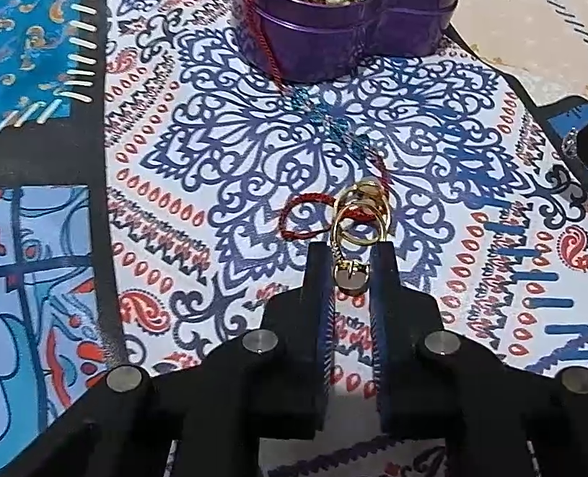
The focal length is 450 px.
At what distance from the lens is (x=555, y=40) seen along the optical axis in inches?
7.81

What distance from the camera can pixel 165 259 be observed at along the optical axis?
0.446 feet

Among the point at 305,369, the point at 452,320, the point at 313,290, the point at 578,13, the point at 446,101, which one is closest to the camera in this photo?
the point at 305,369

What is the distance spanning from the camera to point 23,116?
5.81 inches

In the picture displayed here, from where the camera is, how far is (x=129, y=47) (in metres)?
0.173

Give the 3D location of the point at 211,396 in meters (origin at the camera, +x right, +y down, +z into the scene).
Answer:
(-0.014, 0.028, 0.072)

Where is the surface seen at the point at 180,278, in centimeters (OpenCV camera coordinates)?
(-3.5, 1.3, 13.3)

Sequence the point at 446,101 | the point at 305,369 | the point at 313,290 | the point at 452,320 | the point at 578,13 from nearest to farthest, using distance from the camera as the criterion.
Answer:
the point at 305,369, the point at 313,290, the point at 452,320, the point at 446,101, the point at 578,13

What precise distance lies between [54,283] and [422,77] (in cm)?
15.8

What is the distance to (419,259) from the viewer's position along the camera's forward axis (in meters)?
0.132

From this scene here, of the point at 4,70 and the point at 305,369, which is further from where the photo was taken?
the point at 4,70

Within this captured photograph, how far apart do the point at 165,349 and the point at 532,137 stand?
147mm

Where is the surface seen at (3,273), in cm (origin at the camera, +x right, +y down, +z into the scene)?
(-9.6, 1.7, 12.3)

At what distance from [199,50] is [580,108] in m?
0.163

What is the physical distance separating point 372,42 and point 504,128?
0.064 metres

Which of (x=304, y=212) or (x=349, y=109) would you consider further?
(x=349, y=109)

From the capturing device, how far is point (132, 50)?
6.78 inches

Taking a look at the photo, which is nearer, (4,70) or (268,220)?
(268,220)

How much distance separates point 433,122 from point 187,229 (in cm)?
9.3

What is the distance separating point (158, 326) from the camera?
12.8cm

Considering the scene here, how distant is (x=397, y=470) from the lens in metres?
0.102

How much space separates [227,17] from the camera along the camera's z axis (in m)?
0.174

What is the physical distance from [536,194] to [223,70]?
125mm
